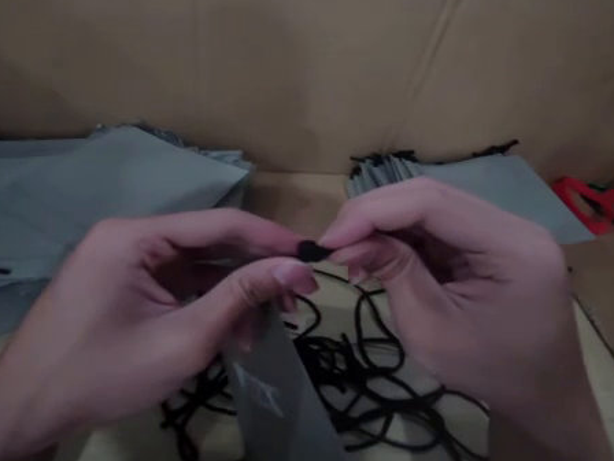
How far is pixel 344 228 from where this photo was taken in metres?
0.17

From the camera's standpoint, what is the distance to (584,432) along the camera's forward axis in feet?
0.62

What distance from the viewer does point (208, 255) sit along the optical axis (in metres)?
0.21

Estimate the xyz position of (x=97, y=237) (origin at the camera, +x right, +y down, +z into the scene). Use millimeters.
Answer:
(-75, 3, 160)

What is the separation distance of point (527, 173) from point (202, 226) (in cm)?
50.3

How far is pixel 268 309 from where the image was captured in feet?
0.69

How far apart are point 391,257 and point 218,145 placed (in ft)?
1.41

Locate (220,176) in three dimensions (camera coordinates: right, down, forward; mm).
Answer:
(-92, -76, 459)

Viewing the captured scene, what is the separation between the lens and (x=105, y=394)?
0.16 metres

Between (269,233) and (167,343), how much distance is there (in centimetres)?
6.3

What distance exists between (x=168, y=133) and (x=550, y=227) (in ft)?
1.51

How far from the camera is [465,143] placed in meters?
0.58

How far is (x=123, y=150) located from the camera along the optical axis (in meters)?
0.47

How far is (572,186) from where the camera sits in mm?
653

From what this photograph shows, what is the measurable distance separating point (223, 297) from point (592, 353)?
0.46m

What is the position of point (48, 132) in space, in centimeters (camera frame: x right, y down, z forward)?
(-32.0, -15.9, 51.4)

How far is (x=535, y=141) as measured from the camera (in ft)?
1.90
